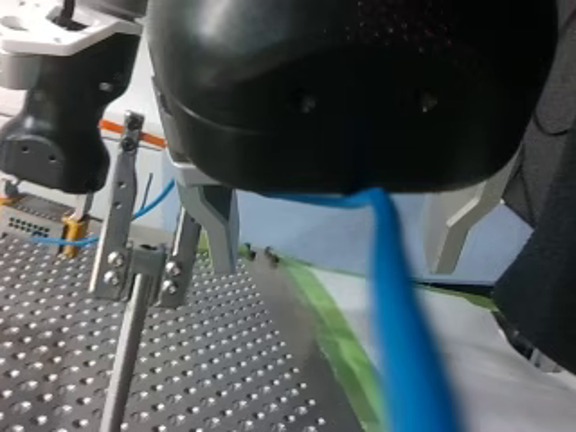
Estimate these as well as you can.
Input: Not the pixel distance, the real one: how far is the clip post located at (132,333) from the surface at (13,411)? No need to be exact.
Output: 13 cm.
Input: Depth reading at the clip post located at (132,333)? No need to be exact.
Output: 19 cm.
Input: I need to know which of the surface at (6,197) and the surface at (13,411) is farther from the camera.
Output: The surface at (6,197).
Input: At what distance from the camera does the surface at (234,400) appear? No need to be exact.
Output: 34 cm.
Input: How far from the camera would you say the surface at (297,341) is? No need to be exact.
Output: 45 cm.
